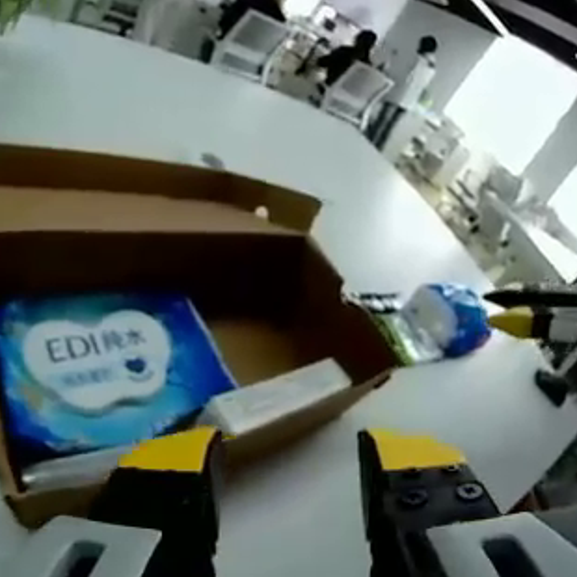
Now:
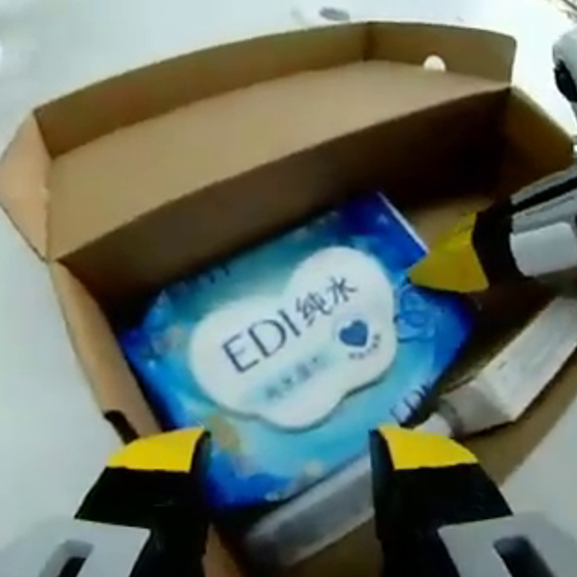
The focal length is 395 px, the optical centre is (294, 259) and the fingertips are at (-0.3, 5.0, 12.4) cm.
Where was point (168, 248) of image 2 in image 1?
[34, 266]
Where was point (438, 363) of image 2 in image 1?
[192, 404]
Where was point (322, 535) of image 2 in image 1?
[70, 481]
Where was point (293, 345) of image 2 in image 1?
[92, 357]
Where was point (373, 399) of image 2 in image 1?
[138, 411]
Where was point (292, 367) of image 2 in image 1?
[87, 371]
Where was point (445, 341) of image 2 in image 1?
[200, 393]
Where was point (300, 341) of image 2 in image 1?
[98, 357]
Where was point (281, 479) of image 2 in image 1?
[58, 437]
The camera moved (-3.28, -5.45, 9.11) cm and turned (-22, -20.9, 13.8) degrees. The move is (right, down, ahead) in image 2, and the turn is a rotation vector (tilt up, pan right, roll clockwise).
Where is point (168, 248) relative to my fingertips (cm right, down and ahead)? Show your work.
Same point in image 1: (34, 266)
Lens distortion: too large to triangulate
Estimated depth ~ 16.9 cm
Right of the camera ~ -5.6 cm
Down from the camera ~ -0.5 cm
Offset = (right, down, depth) - fingertips = (-5.6, -0.5, 16.9) - (-0.3, 5.0, 12.4) = (-5.3, -5.5, 4.5) cm
Between the fingers? no
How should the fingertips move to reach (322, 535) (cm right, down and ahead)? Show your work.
Same point in image 1: (70, 481)
Lens distortion: too large to triangulate
Estimated depth ~ 14.3 cm
Right of the camera ~ 1.2 cm
Down from the camera ~ 12.2 cm
Offset = (right, down, depth) - fingertips = (1.2, 12.2, 14.3) - (-0.3, 5.0, 12.4) = (1.5, 7.2, 1.9) cm
Between the fingers? no
